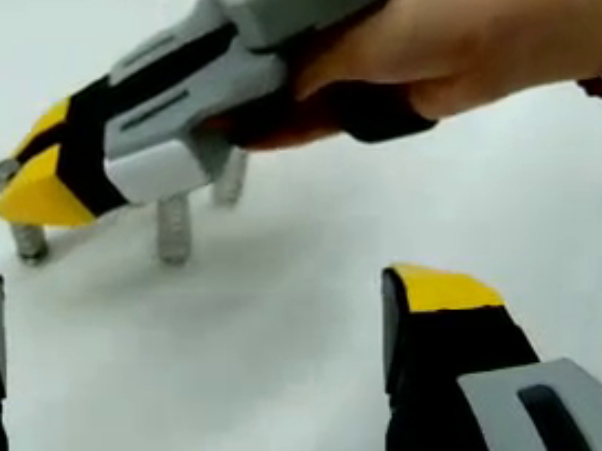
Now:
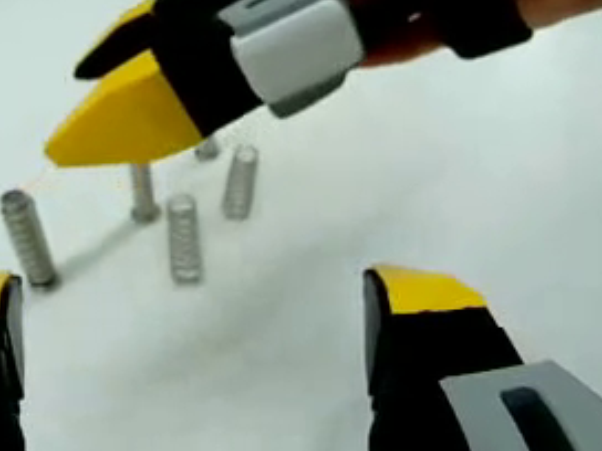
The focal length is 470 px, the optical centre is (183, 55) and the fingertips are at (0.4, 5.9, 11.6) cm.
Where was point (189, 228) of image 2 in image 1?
[178, 211]
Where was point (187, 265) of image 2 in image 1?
[175, 245]
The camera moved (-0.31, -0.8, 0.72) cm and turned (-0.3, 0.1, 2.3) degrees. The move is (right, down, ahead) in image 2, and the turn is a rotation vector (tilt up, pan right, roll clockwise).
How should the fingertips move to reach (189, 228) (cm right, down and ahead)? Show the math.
Match in image 1: (178, 211)
Lens distortion: too large to triangulate
Depth ≈ 22.9 cm
Right of the camera ≈ 0.3 cm
Down from the camera ≈ 8.9 cm
Offset = (right, down, depth) - fingertips = (0.3, 8.9, 22.9) - (0.4, 5.9, 11.6) = (-0.1, 3.0, 11.3) cm
Between the fingers? no
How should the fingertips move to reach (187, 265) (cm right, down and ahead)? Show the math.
Match in image 1: (175, 245)
Lens distortion: too large to triangulate
Depth ≈ 20.8 cm
Right of the camera ≈ 0.2 cm
Down from the camera ≈ 10.0 cm
Offset = (right, down, depth) - fingertips = (0.2, 10.0, 20.8) - (0.4, 5.9, 11.6) = (-0.2, 4.1, 9.2) cm
Between the fingers? no
